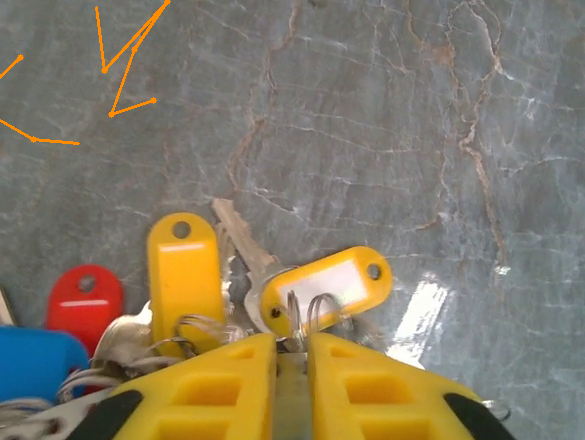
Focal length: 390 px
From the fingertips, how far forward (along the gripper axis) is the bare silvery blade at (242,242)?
Approx. 0.048 meters.
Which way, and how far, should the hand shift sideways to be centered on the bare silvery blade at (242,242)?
Left by 0.018 meters.
